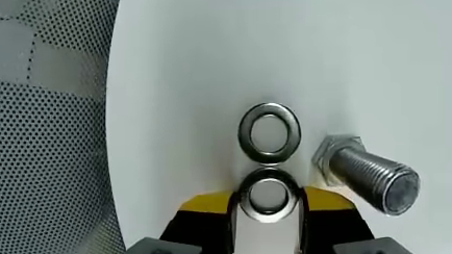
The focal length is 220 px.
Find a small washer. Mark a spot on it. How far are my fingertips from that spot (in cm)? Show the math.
Where the fingertips would meet: at (272, 184), depth ≈ 12.8 cm
Small washer: at (260, 110), depth ≈ 12.7 cm
Forward = object depth − fingertip depth = 12.7 − 12.8 = -0.1 cm
Right of the fingertips ≈ -0.8 cm
Down from the fingertips ≈ -4.6 cm
Straight-line distance = √(forward² + right² + down²) = √((-0.1)² + (-0.8)² + (-4.6)²) = 4.7 cm
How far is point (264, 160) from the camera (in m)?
0.12
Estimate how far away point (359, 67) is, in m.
0.13
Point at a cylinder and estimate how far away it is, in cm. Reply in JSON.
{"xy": [385, 183], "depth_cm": 6.1}
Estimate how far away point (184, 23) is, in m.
0.14
